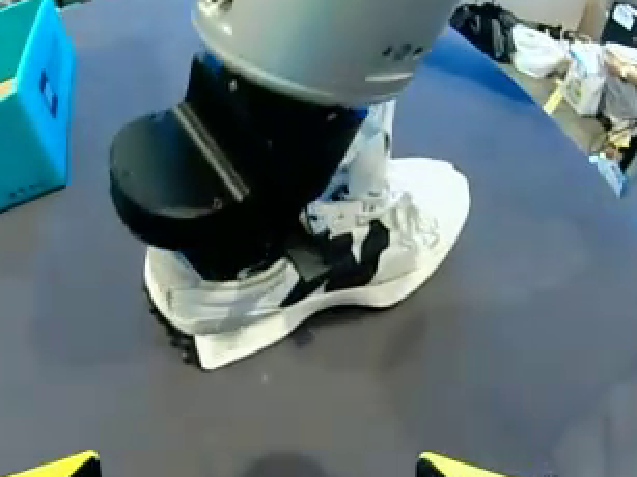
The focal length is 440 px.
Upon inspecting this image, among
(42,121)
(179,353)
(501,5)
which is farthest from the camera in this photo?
(501,5)

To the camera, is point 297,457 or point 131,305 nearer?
point 297,457

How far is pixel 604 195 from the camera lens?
0.472m

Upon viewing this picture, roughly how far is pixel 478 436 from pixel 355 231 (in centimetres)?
18.5

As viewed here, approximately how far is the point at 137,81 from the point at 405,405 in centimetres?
54.5

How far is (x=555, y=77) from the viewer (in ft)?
7.052

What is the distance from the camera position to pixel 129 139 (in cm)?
19.1

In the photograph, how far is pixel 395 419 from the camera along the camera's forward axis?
307mm

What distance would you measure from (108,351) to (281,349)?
14.6 cm

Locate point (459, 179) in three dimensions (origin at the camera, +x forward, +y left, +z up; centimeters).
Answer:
(38.5, -12.9, 5.6)

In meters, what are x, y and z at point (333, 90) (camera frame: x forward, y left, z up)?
(0.146, -0.006, 0.051)

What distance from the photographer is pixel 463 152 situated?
1.615ft

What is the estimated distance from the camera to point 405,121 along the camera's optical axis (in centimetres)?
52.1

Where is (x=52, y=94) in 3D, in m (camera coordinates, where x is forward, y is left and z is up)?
(0.458, 0.323, 0.193)

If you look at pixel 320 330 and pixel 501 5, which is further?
pixel 501 5

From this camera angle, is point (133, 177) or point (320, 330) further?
point (320, 330)

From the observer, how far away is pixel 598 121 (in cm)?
196.1

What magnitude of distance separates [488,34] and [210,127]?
7.909 ft

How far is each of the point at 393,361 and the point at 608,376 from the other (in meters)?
0.218

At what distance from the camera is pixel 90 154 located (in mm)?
476

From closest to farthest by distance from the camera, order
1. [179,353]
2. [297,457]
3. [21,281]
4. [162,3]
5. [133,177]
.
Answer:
[133,177]
[297,457]
[179,353]
[21,281]
[162,3]

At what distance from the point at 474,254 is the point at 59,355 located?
0.391 metres

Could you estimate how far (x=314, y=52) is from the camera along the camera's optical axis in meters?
0.134
